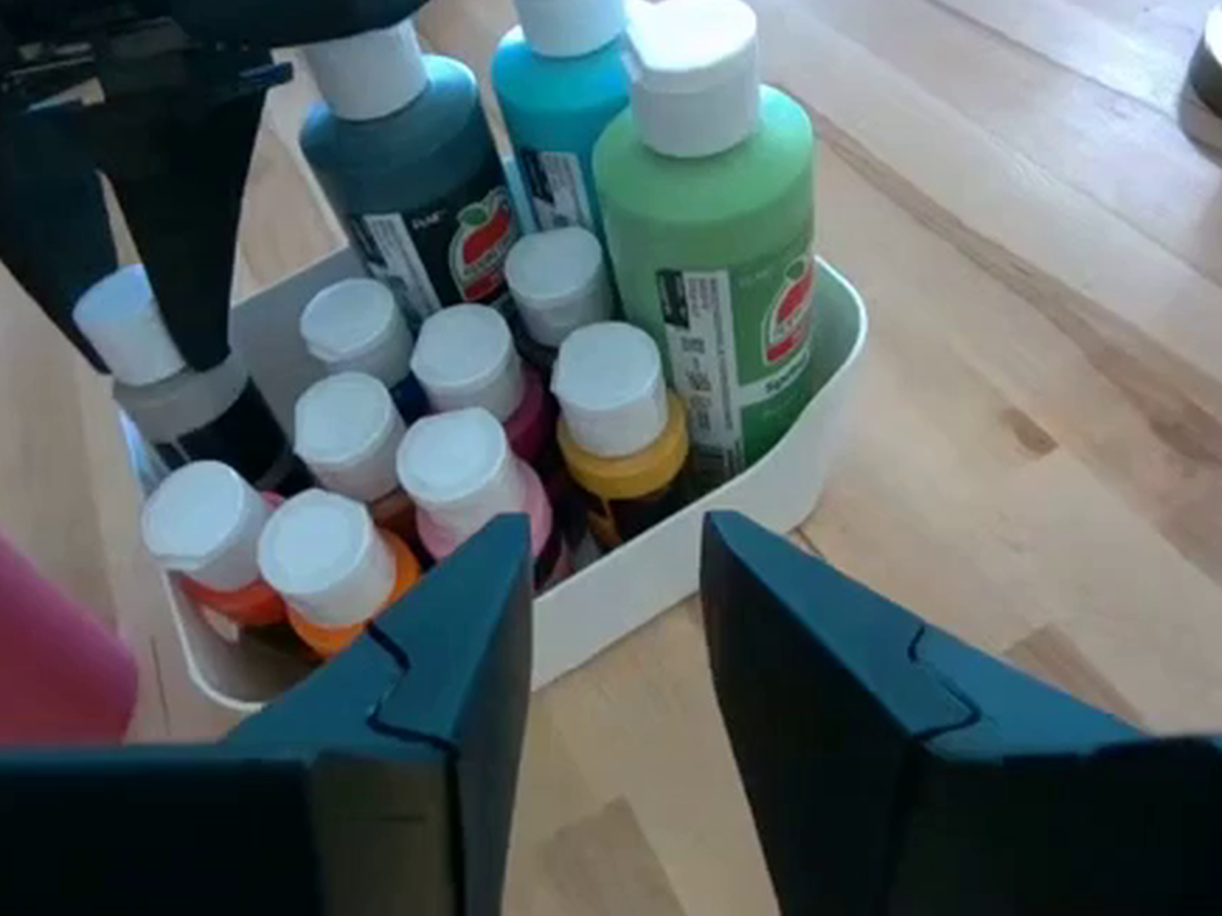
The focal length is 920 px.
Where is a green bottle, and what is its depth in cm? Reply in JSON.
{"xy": [706, 153], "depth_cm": 19.2}
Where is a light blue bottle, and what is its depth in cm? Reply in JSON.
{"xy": [557, 63], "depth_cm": 22.9}
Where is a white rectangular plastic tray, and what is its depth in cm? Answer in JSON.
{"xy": [613, 597], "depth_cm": 25.9}
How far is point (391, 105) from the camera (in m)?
0.228
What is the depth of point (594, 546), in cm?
27.0
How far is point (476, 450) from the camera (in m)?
0.213
